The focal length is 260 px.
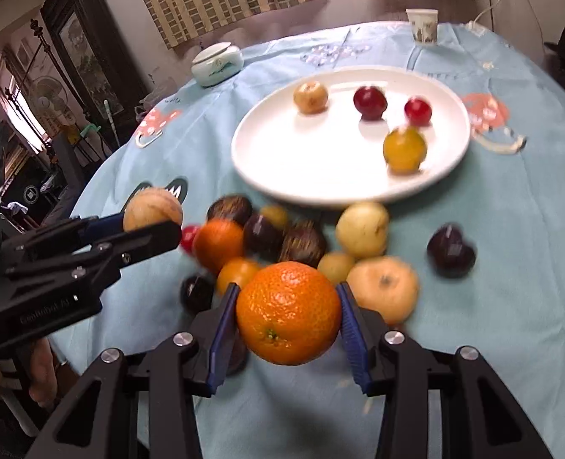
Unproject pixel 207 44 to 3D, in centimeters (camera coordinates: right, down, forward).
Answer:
(-41.9, -101.0, 111.6)

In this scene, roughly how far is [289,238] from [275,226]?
0.043 feet

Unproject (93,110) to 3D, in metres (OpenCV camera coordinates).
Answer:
(-1.426, -0.871, 1.407)

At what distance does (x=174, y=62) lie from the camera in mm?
1248

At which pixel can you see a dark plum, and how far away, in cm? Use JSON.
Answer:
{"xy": [451, 249], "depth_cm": 14.0}

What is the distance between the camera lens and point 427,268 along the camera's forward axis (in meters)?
0.161

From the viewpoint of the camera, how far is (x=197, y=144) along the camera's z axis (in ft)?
1.228

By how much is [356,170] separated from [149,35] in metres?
1.665

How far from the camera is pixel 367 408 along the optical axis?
120 mm

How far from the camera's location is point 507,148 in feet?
0.603

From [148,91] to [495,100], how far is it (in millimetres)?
1908

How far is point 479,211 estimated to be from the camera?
167 mm

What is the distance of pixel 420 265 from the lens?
0.164m

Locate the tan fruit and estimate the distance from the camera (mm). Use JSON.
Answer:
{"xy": [153, 209], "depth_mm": 137}

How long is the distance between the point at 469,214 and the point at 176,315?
260mm

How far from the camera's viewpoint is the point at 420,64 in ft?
1.090

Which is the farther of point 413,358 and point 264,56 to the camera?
point 264,56

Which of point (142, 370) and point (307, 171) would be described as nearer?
point (142, 370)

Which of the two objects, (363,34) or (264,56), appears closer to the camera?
(363,34)
